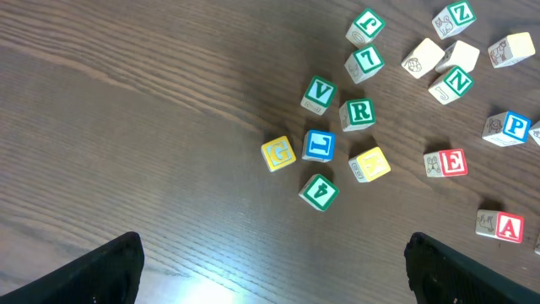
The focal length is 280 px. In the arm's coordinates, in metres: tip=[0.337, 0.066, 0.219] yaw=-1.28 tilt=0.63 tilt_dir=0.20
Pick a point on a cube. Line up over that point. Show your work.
Cube: at (507, 127)
Spot straight below the gripper: (257, 215)
Gap right in the image ≈ 0.289 m
Gap up in the image ≈ 0.104 m
Image right, in the arm's axes = (cos(yaw), sin(yaw)) = (cos(-1.28), sin(-1.28)) = (0.287, -0.958)
Image up, in the arm's axes = (-sin(yaw), cos(yaw)) = (0.958, 0.287)
Move = gap right * image right + gap up * image up = 0.289 * (0.287, -0.958) + 0.104 * (0.958, 0.287) = (0.183, -0.247) m
Goal = tip + move = (0.337, 0.066) + (0.183, -0.247) = (0.520, -0.181) m
Length of the move = sqrt(0.183^2 + (-0.247)^2) = 0.307 m
Lined up already (within 0.02 m)? 0.307 >= 0.02, so no
